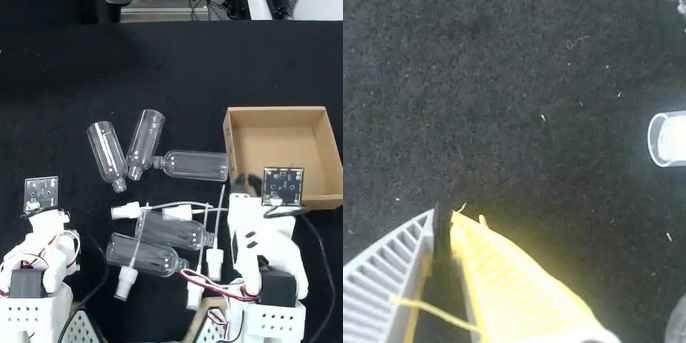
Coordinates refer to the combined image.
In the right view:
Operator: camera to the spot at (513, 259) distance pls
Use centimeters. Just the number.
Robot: 10.7
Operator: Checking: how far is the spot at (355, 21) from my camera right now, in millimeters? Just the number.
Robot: 149
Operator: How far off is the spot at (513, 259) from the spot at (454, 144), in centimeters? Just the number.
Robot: 6.0
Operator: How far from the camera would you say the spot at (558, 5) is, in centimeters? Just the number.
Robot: 15.8
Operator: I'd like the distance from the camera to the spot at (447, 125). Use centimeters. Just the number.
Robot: 15.1
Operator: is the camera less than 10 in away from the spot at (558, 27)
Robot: Yep.
